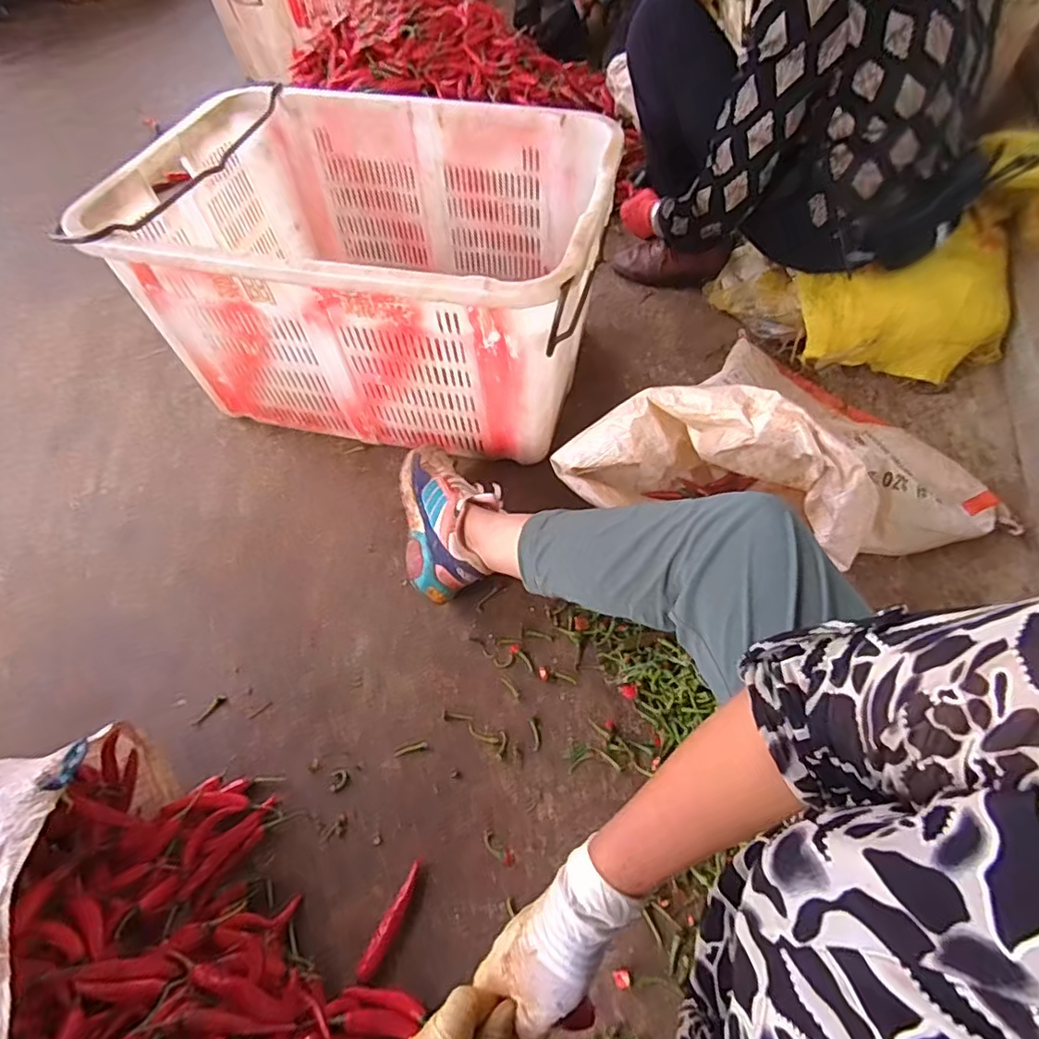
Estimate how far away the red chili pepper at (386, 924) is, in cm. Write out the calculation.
Opposite edges: (422, 864), (358, 982)
Real size ≈ 14.3 cm
Size in the image = √((422 − 358)² + (982 − 864)²) = 134 px
Focal length ≈ 600 px
Depth = focal length × real size ÷ size in the image = 600 × 14.3 ÷ 134 = 64.0 cm
